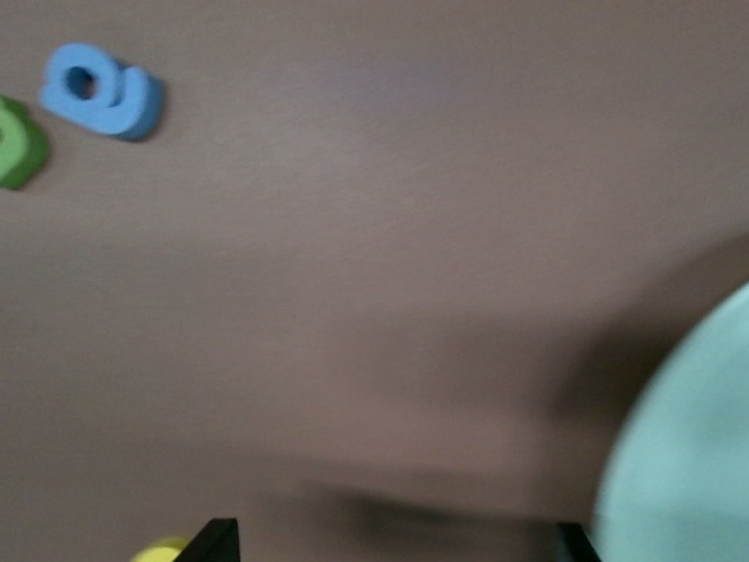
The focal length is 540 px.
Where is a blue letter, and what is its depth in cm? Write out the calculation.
Location: (101, 94)
Edges: (86, 127), (117, 60)
Apparent size = sqrt((117 - 86)**2 + (127 - 60)**2) = 74 px
Real size ~ 2.4 cm
Distance = focal length * real size / apparent size = 540 * 2.4 / 74 = 17.5 cm
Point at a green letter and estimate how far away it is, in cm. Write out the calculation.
Location: (11, 141)
Edges: (18, 101), (18, 189)
Apparent size = 189 - 101 = 88 px
Real size ~ 2.9 cm
Distance = focal length * real size / apparent size = 540 * 2.9 / 88 = 17.8 cm
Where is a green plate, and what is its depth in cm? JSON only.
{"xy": [741, 460], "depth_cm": 17.1}
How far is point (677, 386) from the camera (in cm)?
16.3
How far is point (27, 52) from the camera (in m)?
0.18
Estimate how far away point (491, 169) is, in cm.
17.1
